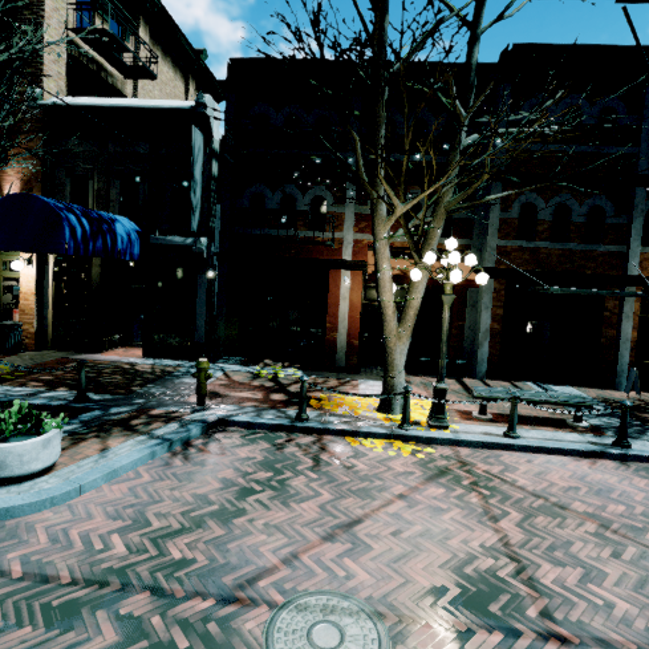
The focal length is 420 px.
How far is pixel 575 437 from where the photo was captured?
8322 millimetres

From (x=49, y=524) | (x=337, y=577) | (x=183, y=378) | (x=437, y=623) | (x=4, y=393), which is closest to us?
(x=437, y=623)

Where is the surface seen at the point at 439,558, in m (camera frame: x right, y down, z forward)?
(1.25, 2.52, 4.72)

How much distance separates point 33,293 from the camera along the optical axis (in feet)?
42.6

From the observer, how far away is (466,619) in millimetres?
3905

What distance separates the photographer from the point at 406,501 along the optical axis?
19.3 ft

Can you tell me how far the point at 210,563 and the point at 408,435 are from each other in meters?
4.44

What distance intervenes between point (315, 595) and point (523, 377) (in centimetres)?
1190

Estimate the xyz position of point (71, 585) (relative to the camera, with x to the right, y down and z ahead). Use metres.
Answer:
(-2.32, 2.39, 4.05)

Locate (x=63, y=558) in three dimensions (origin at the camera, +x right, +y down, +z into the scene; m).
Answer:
(-2.62, 2.33, 4.41)

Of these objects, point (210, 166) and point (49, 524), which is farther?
point (210, 166)

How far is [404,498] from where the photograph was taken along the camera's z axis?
234 inches

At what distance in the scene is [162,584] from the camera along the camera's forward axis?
4.12 m

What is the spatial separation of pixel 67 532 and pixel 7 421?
1733mm

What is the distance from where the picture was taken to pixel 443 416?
8.31 meters

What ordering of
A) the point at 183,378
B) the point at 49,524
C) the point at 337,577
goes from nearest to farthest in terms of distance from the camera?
the point at 337,577 → the point at 49,524 → the point at 183,378

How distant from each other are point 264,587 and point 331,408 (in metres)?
5.17

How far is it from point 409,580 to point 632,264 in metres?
12.0

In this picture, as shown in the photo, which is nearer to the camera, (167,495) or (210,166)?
(167,495)

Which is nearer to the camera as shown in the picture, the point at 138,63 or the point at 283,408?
the point at 283,408

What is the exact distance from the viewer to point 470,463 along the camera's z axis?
718cm

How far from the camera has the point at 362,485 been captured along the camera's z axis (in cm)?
625

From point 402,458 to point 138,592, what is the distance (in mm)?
4414
